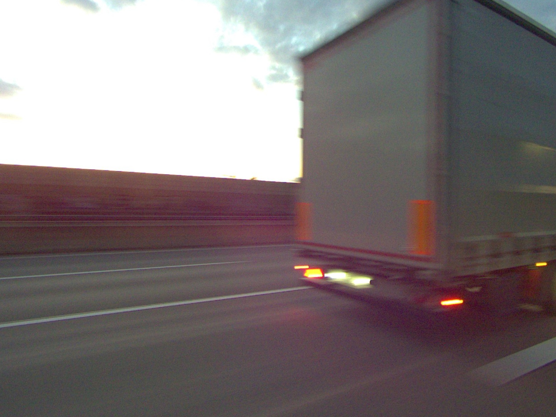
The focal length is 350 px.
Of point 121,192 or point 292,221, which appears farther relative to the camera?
point 121,192

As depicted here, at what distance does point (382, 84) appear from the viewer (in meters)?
3.12

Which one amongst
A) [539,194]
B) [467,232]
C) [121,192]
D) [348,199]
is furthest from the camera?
[121,192]

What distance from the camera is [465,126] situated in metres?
3.82

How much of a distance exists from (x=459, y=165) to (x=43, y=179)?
111 ft

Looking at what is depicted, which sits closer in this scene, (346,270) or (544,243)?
(346,270)

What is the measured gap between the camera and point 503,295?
4.42 metres

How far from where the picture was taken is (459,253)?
3716 millimetres

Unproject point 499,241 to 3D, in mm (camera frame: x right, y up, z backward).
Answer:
(2639, -376, -4245)

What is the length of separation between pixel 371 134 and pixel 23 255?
11.7 metres

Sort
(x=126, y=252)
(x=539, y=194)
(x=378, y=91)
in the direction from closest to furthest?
(x=378, y=91) < (x=539, y=194) < (x=126, y=252)

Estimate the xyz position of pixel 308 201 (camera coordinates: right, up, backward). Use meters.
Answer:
(0.26, 0.06, -3.00)

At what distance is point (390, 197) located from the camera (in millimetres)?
3227

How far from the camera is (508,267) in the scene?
4.49 metres

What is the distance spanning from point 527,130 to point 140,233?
1172 cm

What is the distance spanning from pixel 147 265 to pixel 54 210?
2617cm

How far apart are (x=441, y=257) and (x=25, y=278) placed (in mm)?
8002

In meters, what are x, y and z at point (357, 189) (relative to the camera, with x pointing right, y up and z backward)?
(0.64, 0.15, -2.83)

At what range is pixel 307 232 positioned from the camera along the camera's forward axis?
9.83 ft

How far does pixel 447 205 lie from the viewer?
3.64 metres

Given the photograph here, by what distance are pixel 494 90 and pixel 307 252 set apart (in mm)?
3131

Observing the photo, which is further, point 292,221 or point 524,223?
point 524,223

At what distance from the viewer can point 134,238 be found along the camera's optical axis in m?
12.5
